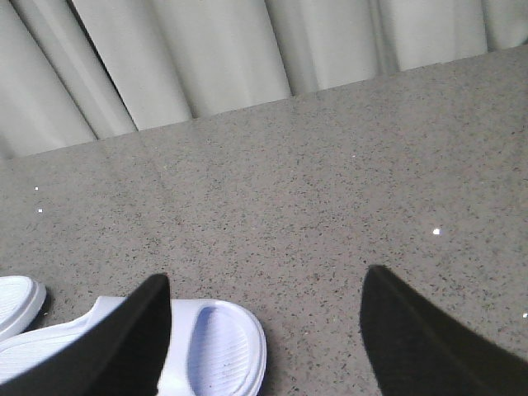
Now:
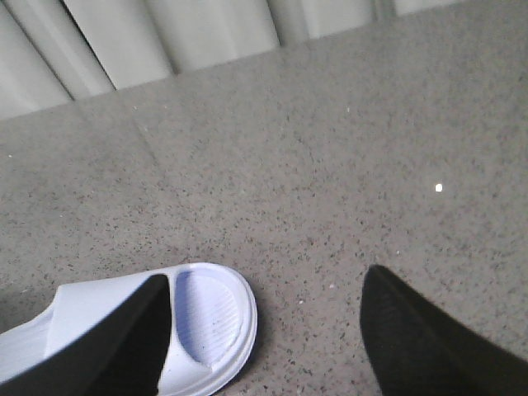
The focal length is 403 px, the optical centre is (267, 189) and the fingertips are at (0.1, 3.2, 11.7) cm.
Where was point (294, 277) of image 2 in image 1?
[301, 310]
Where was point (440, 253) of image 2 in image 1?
[436, 292]
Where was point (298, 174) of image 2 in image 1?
[306, 214]
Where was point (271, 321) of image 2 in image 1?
[278, 350]
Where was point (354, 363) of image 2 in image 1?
[354, 392]
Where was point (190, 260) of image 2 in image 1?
[204, 291]
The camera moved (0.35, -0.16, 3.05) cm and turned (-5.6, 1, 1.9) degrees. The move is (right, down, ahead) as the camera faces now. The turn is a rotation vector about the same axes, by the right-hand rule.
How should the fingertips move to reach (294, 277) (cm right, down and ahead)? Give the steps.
Same point in image 1: (301, 310)
Lens distortion: small
With the camera's turn undone = (301, 310) rotated by (5.6, -1, -1.9) degrees = (296, 267)
Parallax in y = 267 - 277 = -10 px
Pixels from centre = 267 - 189 = 78 px
Depth = (focal length * move down - pixels from centre * move ahead) / parallax = (403 * (-0.16) - 78 * 3.05) / (-10) = (-64.48 - 237.9) / (-10) = -302.38 / (-10) = 30.2 cm
Right of the camera = (x - centre x) * depth / focal length = (294 - 267) * 30.2 / 403 = 2.0 cm
Down from the camera = (y - centre y) * depth / focal length = (277 - 189) * 30.2 / 403 = 6.6 cm
From the fingertips = (right, down, depth) - fingertips = (2.0, 6.6, 30.2) - (0.1, 3.2, 11.7) = (1.9, 3.4, 18.5) cm
Between the fingers? no
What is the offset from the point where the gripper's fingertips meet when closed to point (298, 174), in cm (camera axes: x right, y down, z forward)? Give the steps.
Same point in image 1: (306, 214)
Lens distortion: small
With the camera's turn undone = (306, 214) rotated by (5.6, -1, -1.9) degrees = (299, 173)
Parallax in x = 299 - 298 = 1 px, too small to triangulate
Estimated depth ≈ 37.8 cm
Right of the camera = (x - centre x) * depth / focal length = (298 - 267) * 37.8 / 403 = 2.9 cm
Down from the camera = (y - centre y) * depth / focal length = (174 - 189) * 37.8 / 403 = -1.4 cm
From the fingertips = (right, down, depth) - fingertips = (2.9, -1.4, 37.8) - (0.1, 3.2, 11.7) = (2.8, -4.6, 26.1) cm
Between the fingers? no
